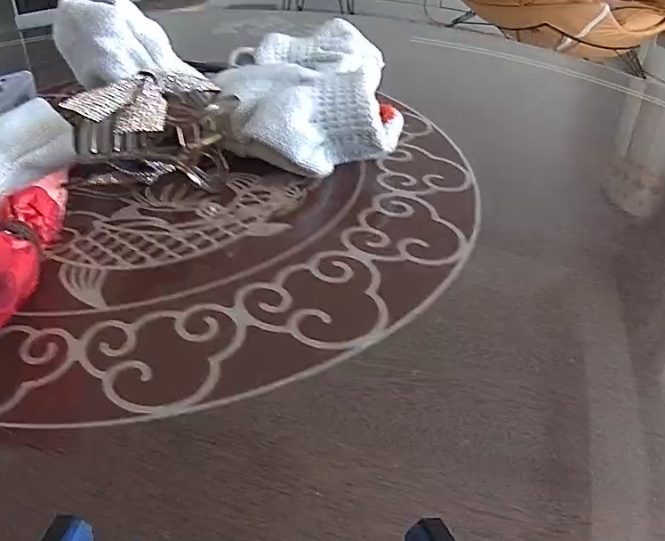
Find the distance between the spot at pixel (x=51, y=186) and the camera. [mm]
212
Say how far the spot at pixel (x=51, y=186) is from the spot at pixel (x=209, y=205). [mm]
70
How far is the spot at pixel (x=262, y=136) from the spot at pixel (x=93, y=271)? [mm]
92
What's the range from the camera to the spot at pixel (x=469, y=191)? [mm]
259
